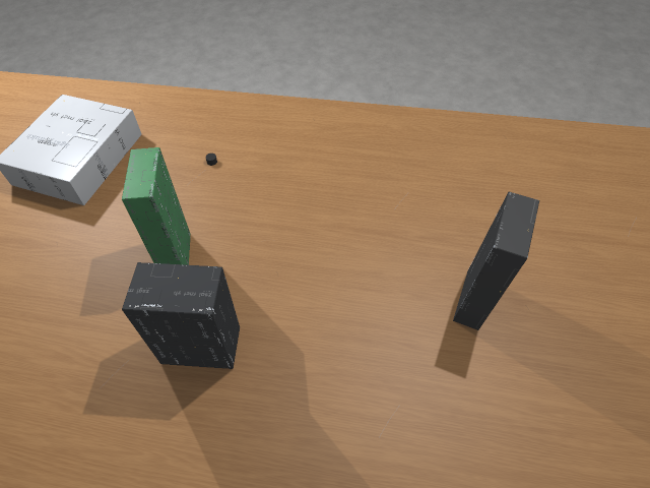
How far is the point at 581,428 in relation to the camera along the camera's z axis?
1.921 ft

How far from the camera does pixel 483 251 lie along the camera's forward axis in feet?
1.95

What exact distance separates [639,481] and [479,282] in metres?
0.29

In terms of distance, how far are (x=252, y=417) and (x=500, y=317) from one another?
0.37 meters

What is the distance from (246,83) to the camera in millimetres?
2117

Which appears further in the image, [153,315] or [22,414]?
[22,414]

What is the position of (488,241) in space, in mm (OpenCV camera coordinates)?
(205, -3, 591)

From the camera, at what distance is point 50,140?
784 millimetres

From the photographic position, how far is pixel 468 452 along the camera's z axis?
1.850 ft

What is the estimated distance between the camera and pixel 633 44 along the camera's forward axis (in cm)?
233.8

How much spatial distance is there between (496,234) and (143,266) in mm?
407

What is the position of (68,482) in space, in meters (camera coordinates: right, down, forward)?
(-0.305, 0.283, 0.527)

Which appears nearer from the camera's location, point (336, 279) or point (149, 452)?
point (149, 452)

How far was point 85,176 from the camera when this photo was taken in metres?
0.76

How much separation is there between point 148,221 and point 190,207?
0.681ft

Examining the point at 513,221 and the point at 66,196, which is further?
the point at 66,196

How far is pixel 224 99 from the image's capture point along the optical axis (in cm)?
95.5

